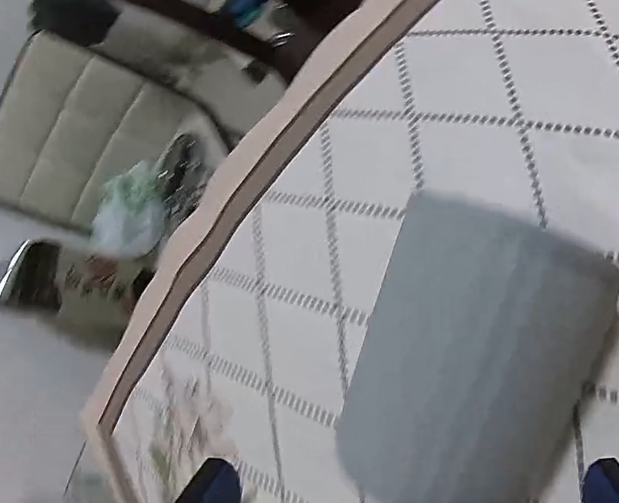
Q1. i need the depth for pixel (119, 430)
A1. 40.3 centimeters.

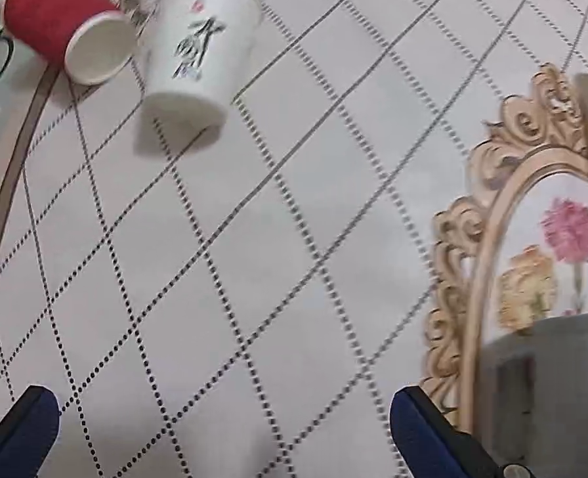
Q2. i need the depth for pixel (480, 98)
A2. 24.7 centimeters.

